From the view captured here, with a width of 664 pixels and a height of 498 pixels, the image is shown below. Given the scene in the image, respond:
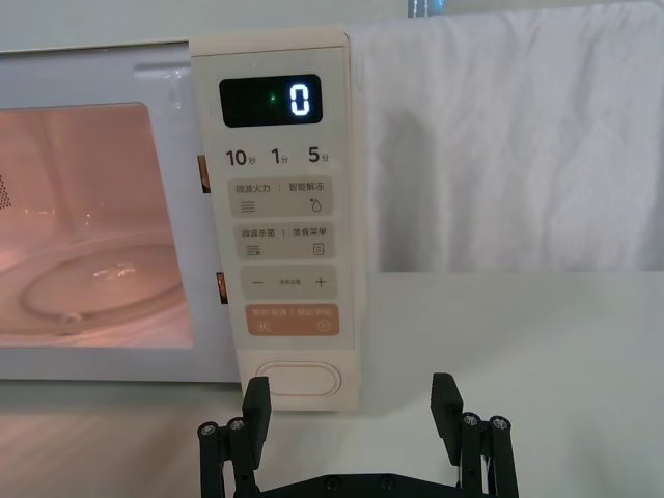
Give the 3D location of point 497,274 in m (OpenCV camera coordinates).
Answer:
(0.202, 0.028, 0.496)

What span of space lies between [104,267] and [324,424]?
30.3 cm

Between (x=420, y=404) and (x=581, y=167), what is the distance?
420 millimetres

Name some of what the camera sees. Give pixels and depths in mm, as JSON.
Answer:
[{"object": "control panel", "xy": [285, 208], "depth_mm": 231}, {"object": "button", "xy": [299, 381], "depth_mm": 276}, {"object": "white cloth backdrop", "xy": [508, 145], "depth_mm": 539}]

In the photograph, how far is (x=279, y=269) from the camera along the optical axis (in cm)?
24.5

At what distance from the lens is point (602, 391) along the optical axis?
31.0 cm

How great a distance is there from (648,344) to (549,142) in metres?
0.28

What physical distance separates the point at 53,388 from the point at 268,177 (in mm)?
270

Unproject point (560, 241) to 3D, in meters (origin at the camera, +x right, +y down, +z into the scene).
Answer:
(0.328, -0.014, 0.579)

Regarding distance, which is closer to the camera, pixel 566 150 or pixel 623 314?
pixel 623 314

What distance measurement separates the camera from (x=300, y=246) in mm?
238

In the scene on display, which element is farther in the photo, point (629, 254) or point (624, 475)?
point (629, 254)

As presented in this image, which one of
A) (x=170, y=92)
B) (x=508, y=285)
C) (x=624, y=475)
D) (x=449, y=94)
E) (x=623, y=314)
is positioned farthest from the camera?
(x=449, y=94)

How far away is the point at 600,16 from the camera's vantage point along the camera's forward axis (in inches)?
18.83

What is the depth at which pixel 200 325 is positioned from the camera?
0.892 ft

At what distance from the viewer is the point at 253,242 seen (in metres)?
0.24

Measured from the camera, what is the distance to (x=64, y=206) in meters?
0.53

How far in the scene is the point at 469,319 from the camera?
40.9 cm
